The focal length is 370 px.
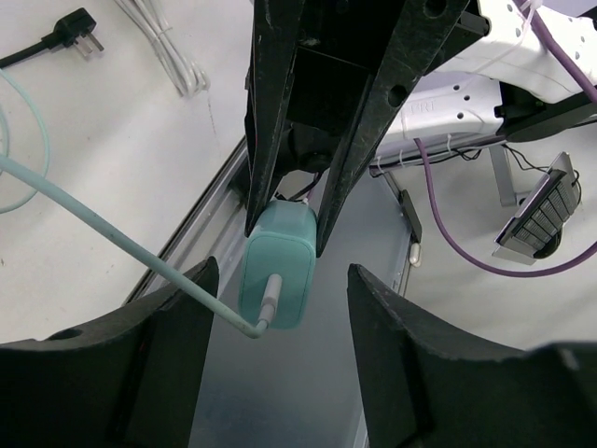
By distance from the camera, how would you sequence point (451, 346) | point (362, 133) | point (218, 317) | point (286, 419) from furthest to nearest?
point (286, 419) → point (218, 317) → point (362, 133) → point (451, 346)

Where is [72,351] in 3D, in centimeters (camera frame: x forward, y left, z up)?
(6.1, 3.8, -2.1)

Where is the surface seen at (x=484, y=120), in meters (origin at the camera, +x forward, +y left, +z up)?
(0.428, -0.222, 0.125)

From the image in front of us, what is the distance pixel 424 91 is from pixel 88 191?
409mm

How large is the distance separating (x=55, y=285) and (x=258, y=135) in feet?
0.98

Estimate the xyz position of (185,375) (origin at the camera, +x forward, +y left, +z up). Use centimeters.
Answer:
(10.5, 3.2, -4.3)

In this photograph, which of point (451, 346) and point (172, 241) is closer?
point (451, 346)

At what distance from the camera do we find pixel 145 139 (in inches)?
17.09

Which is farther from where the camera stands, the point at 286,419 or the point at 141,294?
the point at 286,419

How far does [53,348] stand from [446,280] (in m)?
1.16

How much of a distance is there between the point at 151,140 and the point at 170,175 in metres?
0.05

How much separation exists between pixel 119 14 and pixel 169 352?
1.565 ft

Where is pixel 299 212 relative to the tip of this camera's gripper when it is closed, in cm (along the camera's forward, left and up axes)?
(1.3, -0.7, 2.4)

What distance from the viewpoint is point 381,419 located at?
0.297ft

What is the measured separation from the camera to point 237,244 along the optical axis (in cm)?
52.1

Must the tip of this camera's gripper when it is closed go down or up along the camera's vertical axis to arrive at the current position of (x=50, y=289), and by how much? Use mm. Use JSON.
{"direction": "down", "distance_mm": 42}

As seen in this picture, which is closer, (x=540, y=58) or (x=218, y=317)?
(x=540, y=58)

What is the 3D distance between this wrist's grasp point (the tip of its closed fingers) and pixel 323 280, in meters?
0.53

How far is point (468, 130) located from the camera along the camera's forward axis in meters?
0.45

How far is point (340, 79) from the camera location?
17.6 centimetres

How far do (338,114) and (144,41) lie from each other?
37.5cm

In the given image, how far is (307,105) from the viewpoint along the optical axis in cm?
19.2

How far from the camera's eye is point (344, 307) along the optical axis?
2.325 feet

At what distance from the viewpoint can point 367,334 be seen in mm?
107

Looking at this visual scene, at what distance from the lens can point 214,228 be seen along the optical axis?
19.54 inches

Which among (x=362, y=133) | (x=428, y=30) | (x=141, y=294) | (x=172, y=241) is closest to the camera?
(x=428, y=30)

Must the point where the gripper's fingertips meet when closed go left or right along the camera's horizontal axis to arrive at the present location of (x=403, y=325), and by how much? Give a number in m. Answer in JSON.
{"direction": "right", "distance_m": 0.031}
